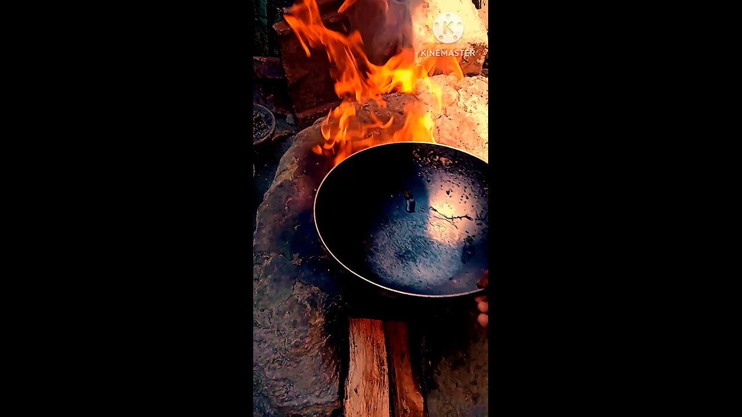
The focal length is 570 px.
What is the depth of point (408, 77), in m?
0.930
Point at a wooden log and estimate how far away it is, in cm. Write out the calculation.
Pixel: (366, 370)
Endpoints: (366, 318), (367, 416)
Apparent size = sqrt((367 - 366)^2 + (416 - 318)^2) = 98 px
True size ≈ 16.1 cm
Depth = focal length * true size / apparent size = 570 * 16.1 / 98 = 93.6 cm
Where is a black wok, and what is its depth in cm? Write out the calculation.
Pixel: (407, 218)
Endpoints: (317, 192), (486, 241)
Apparent size = sqrt((486 - 317)^2 + (241 - 192)^2) = 176 px
True size ≈ 28.9 cm
Depth = focal length * true size / apparent size = 570 * 28.9 / 176 = 93.6 cm
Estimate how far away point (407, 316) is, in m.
0.910
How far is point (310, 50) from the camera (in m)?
0.933
